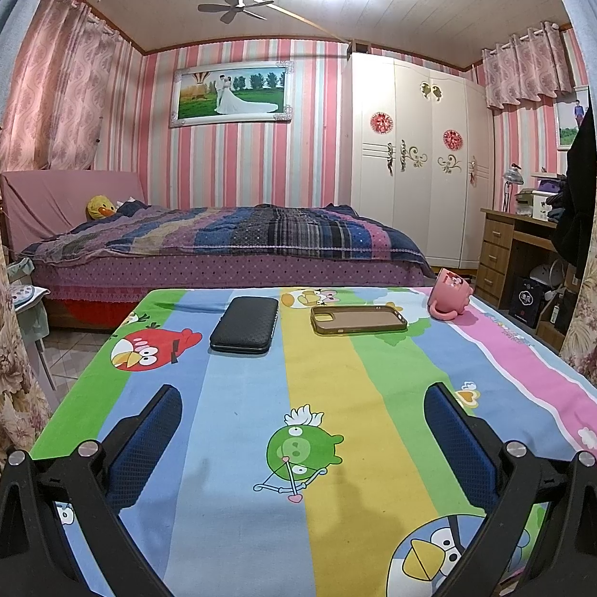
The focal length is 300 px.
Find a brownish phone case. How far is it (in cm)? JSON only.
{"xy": [347, 318], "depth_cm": 47.4}
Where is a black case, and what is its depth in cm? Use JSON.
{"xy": [243, 329], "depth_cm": 40.6}
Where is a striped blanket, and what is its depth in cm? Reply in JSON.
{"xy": [334, 232], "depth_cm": 125.4}
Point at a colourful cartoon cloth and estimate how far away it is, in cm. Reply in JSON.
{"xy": [302, 485], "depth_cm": 19.7}
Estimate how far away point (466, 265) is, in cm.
272.7
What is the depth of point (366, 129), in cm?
226.6
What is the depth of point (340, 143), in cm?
282.6
